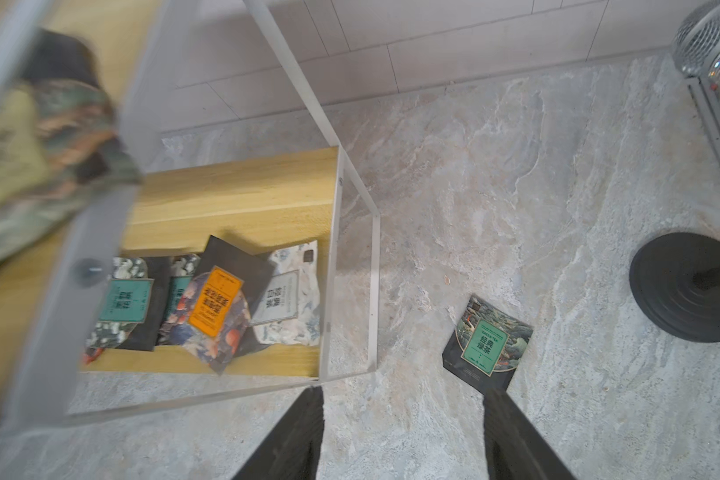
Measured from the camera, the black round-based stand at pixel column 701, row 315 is 12 inches away.
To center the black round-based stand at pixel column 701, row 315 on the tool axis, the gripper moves 12 inches to the right and 5 inches down.
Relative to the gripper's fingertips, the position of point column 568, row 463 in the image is lower.
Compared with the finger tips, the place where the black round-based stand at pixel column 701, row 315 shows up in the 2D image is higher.
